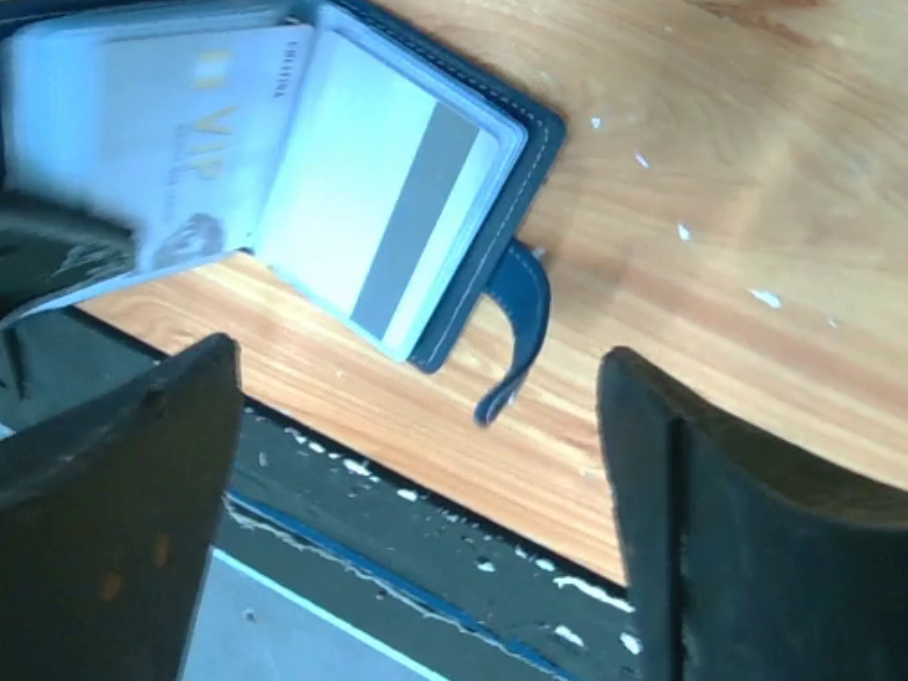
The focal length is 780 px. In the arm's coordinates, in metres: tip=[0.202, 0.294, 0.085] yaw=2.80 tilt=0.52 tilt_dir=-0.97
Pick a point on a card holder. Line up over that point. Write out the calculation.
Card holder: at (501, 272)
Spot straight below the gripper: (534, 200)
Gap right in the image ≈ -0.009 m
Gap up in the image ≈ -0.025 m
Image right, in the arm's axes = (cos(yaw), sin(yaw)) = (cos(2.80), sin(2.80)) = (-0.942, 0.335)
Image up, in the arm's axes = (-sin(yaw), cos(yaw)) = (-0.335, -0.942)
Move = gap right · image right + gap up · image up = -0.009 · (-0.942, 0.335) + (-0.025) · (-0.335, -0.942) = (0.017, 0.021) m
Goal = tip + move = (0.202, 0.294) + (0.017, 0.021) = (0.219, 0.315) m
Distance to move = √(0.017² + 0.021²) = 0.027 m
Lined up before the move (within 0.02 m)? 0.027 ≥ 0.02, so no
